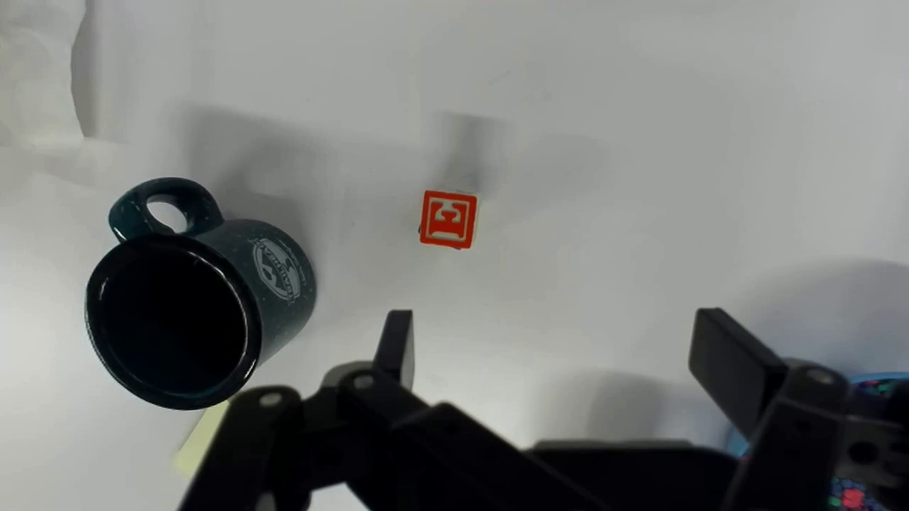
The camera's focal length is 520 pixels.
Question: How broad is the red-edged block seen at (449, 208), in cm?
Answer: about 2.8 centimeters

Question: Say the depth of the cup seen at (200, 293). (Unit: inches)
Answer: about 12.1 inches

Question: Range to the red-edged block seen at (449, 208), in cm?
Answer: about 27.2 centimeters

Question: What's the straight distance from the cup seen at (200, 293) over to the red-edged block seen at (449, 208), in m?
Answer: about 0.159 meters

